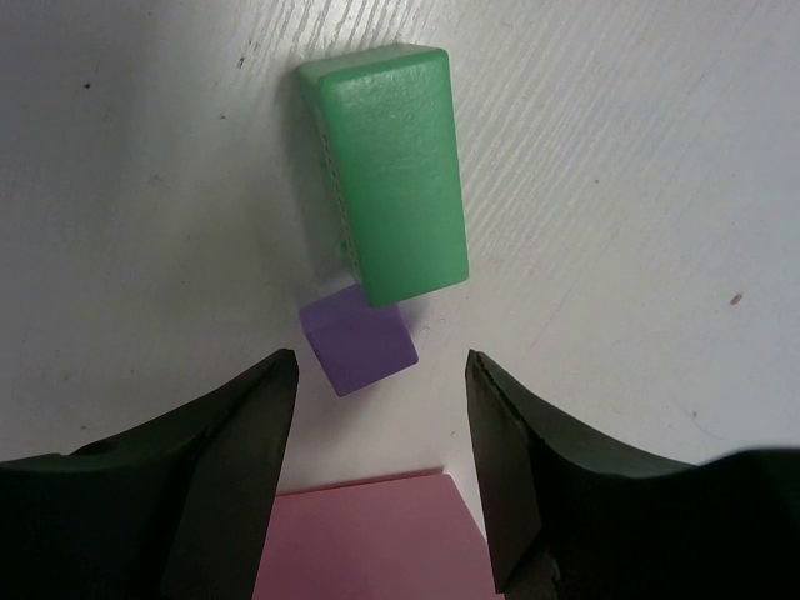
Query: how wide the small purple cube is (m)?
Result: The small purple cube: about 0.029 m.
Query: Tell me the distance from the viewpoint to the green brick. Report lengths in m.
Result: Approximately 0.112 m.
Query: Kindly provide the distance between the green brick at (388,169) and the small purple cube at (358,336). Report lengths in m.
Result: Roughly 0.057 m in a straight line.
